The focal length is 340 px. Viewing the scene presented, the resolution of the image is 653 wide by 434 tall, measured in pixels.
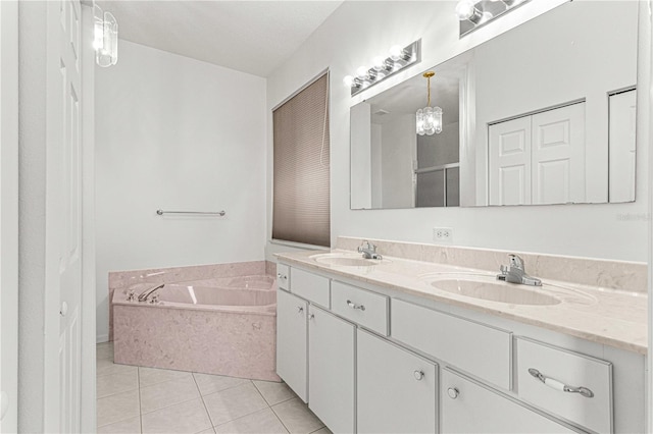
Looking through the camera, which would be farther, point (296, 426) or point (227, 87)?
point (227, 87)

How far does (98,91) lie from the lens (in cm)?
275

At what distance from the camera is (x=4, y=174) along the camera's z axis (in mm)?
458

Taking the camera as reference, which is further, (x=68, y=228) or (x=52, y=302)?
(x=68, y=228)

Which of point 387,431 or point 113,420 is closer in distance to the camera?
point 387,431

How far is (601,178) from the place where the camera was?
3.73ft

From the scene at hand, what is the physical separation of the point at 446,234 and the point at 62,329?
5.00ft

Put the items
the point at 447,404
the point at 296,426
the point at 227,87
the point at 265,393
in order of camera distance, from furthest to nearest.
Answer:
the point at 227,87 > the point at 265,393 > the point at 296,426 > the point at 447,404

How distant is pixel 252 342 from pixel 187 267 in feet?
4.02

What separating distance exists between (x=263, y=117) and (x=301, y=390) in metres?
2.70

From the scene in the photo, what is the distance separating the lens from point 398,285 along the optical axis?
3.90 ft

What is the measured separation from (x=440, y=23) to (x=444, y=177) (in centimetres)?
77

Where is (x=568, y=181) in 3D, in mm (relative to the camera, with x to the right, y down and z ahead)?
(877, -127, 1216)

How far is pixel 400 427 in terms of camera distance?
3.96 feet

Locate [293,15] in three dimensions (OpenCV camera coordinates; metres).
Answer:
(-0.25, -1.51, 2.51)

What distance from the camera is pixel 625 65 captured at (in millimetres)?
1075

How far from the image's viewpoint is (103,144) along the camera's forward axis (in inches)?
110

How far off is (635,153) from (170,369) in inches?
111

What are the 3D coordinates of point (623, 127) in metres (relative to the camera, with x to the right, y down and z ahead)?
(0.96, -0.29, 1.09)

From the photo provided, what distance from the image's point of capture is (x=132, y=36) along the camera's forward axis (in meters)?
2.79

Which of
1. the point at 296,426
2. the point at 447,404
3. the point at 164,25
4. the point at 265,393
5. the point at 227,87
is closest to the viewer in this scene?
the point at 447,404

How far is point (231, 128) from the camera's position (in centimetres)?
339

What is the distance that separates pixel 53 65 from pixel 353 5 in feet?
7.15
